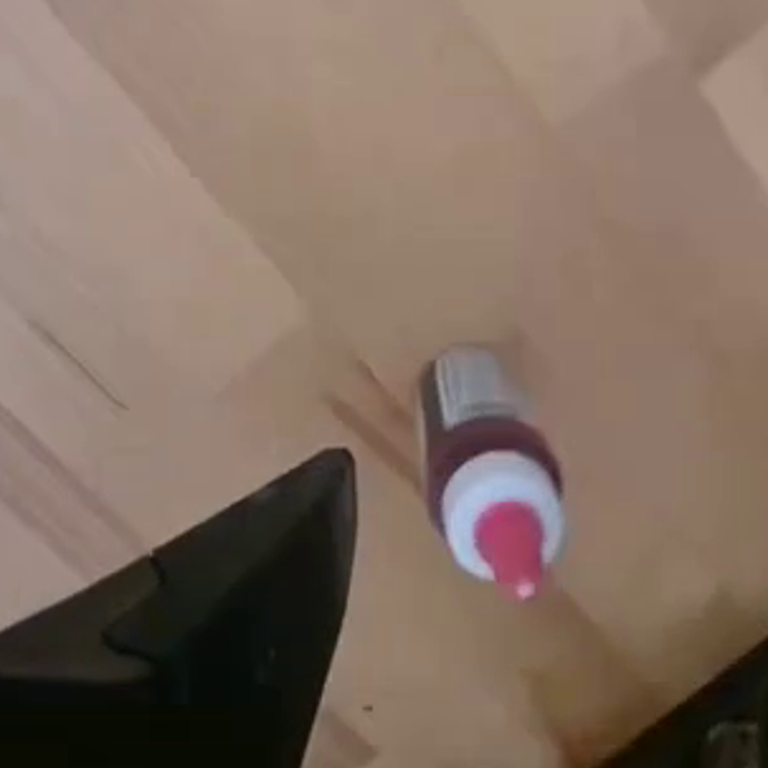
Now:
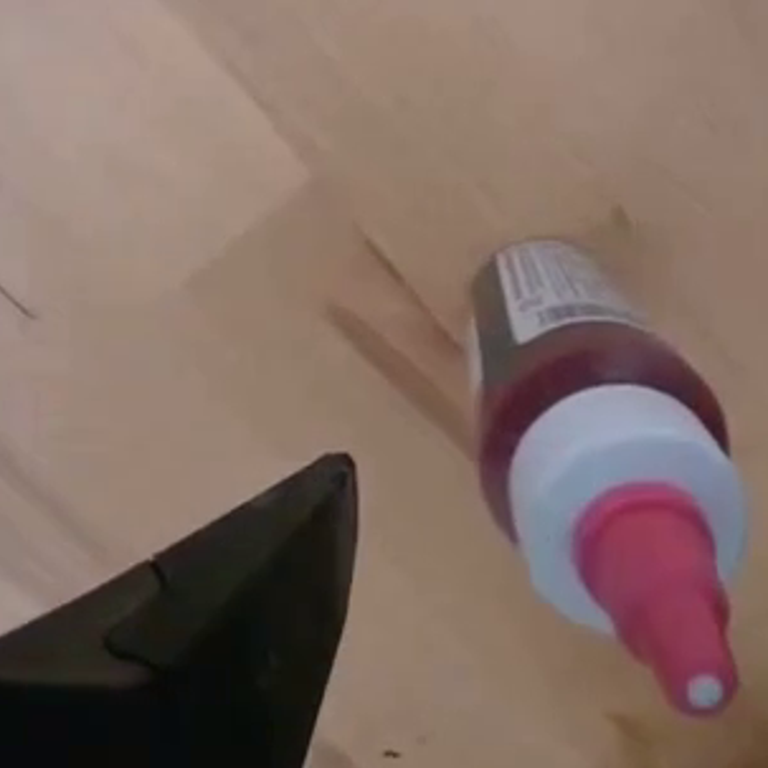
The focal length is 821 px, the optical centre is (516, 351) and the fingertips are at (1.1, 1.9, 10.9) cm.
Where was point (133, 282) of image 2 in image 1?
[192, 383]
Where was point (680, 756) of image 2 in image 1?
[573, 704]
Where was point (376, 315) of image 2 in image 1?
[356, 401]
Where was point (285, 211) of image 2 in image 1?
[296, 335]
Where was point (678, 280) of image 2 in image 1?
[551, 371]
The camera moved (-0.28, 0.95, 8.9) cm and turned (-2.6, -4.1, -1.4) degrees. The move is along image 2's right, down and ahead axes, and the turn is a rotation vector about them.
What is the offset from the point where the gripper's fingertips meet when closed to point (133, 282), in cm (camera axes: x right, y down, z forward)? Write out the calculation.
Match in image 1: (192, 383)
Lens distortion: small
With the camera's turn undone = (192, 383) rotated by (2.6, 4.1, 1.4) degrees = (258, 338)
Disparity in x = 258 − 133 = 125 px
Pixels from centre = 258 − 516 = -258 px
Depth = (focal length × move right − pixels from centre × move ahead) ÷ disparity = (821 × (-0.28) − (-258) × 8.9) ÷ 125 = (-229.88 − (-2296.2)) ÷ 125 = 2066.32 ÷ 125 = 16.5 cm
Right of the camera = (x − centre x) × depth ÷ focal length = (133 − 516) × 16.5 ÷ 821 = -7.7 cm
Down from the camera = (y − centre y) × depth ÷ focal length = (282 − 351) × 16.5 ÷ 821 = -1.4 cm
From the fingertips = (right, down, depth) − fingertips = (-7.7, -1.4, 16.5) − (1.1, 1.9, 10.9) = (-8.8, -3.3, 5.6) cm
Would closing now pinch that exact spot? no
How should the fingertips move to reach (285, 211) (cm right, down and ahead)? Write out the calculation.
Match in image 1: (296, 335)
Lens distortion: small
With the camera's turn undone = (296, 335) rotated by (2.6, 4.1, 1.4) degrees = (358, 294)
Disparity in y = 294 − 211 = 83 px
Pixels from centre = 294 − 351 = -57 px
Depth = (focal length × move down − pixels from centre × move ahead) ÷ disparity = (821 × 0.95 − (-57) × 8.9) ÷ 83 = (779.95 − (-507.3)) ÷ 83 = 1287.25 ÷ 83 = 15.5 cm
Right of the camera = (x − centre x) × depth ÷ focal length = (285 − 516) × 15.5 ÷ 821 = -4.4 cm
Down from the camera = (y − centre y) × depth ÷ focal length = (211 − 351) × 15.5 ÷ 821 = -2.6 cm
From the fingertips = (right, down, depth) − fingertips = (-4.4, -2.6, 15.5) − (1.1, 1.9, 10.9) = (-5.5, -4.5, 4.6) cm
Would closing now pinch that exact spot? no
